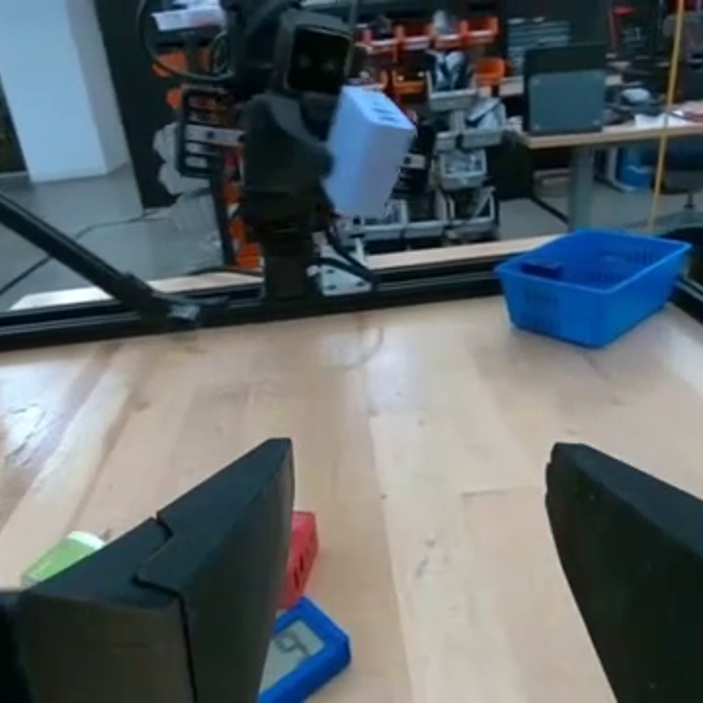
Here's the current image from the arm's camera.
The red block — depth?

12.7 inches

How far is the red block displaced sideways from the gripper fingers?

left 1.5 inches

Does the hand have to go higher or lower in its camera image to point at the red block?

down

